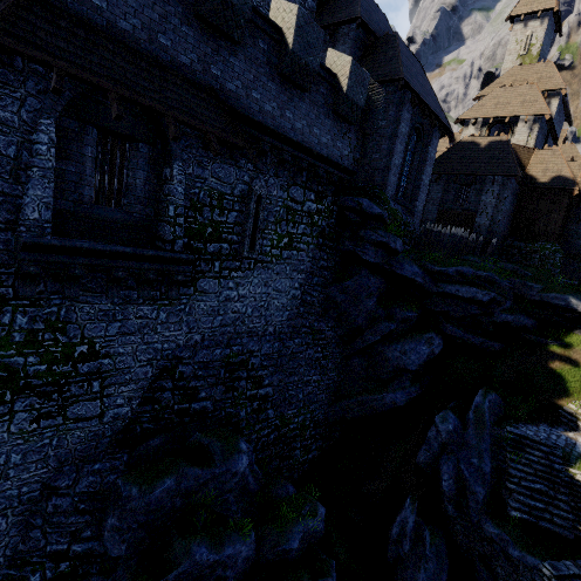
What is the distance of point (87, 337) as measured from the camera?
9963 millimetres

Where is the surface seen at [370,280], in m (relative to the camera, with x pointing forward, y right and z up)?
(17.98, 3.89, 0.40)

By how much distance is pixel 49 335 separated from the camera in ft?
30.5

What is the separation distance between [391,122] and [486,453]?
15.5 metres

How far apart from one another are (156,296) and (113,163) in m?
6.56

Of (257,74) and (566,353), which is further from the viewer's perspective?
(566,353)

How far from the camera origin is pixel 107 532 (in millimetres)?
9567

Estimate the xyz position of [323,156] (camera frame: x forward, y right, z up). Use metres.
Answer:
(14.74, 1.31, 5.03)

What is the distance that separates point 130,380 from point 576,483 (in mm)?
17127

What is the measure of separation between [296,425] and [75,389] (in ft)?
31.3

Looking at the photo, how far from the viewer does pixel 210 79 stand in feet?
35.1

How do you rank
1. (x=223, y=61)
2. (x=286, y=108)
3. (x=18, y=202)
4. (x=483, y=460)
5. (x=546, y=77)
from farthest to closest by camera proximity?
(x=546, y=77) → (x=483, y=460) → (x=286, y=108) → (x=223, y=61) → (x=18, y=202)

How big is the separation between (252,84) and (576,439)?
19.3 m

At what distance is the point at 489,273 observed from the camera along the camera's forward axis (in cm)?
1985

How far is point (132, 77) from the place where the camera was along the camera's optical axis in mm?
8788

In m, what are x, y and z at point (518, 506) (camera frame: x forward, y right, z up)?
(13.04, 8.53, -8.11)

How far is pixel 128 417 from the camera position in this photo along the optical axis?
11.3 m

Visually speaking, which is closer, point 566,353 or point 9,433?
point 9,433

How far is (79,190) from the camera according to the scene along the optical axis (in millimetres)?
9579

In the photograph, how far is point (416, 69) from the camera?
67.5ft

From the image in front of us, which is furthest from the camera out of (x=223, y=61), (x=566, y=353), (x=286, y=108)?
(x=566, y=353)

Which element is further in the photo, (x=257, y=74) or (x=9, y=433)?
(x=257, y=74)

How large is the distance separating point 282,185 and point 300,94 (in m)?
2.97
